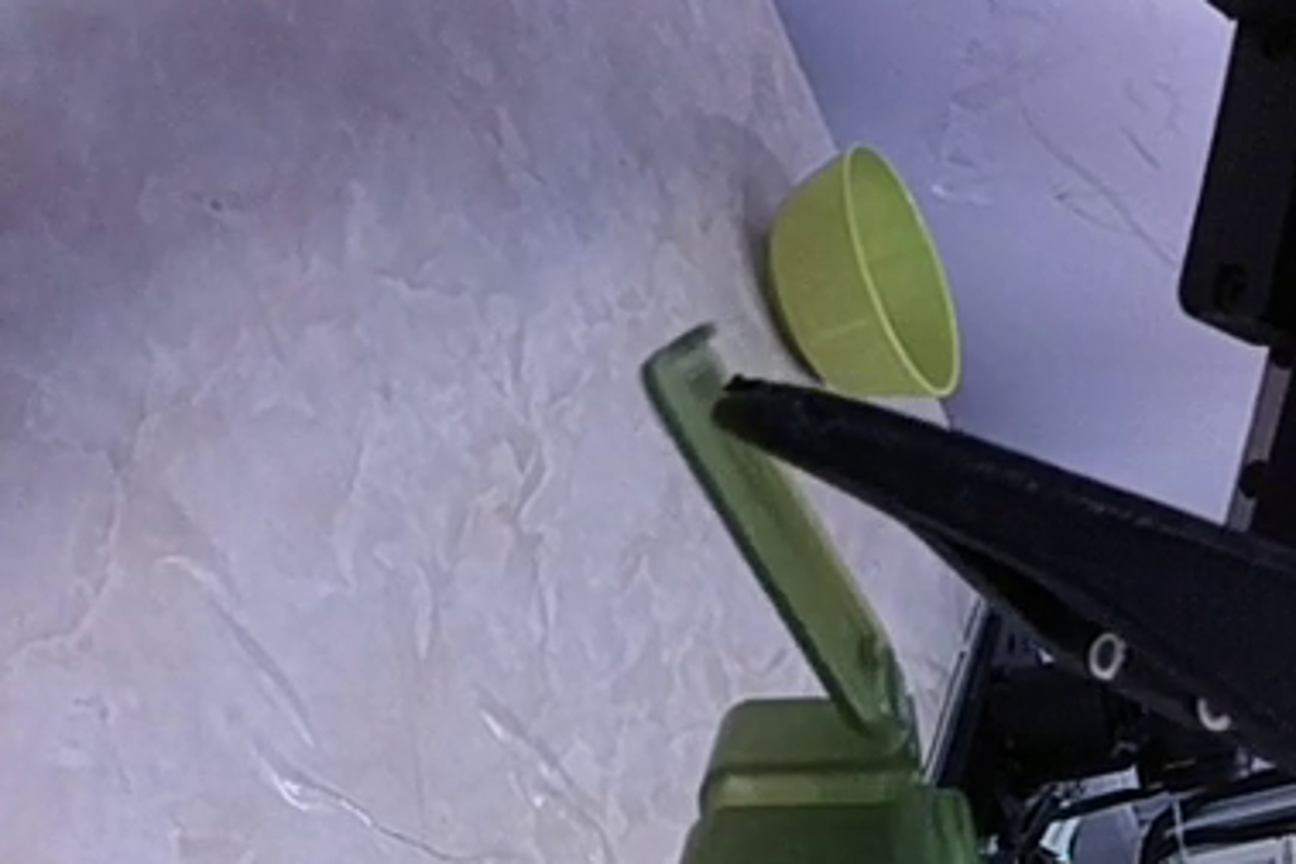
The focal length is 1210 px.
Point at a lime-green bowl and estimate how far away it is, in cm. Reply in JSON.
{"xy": [855, 269], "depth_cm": 45.8}
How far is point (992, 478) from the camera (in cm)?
12.4
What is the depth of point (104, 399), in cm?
20.1
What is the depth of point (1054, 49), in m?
0.661
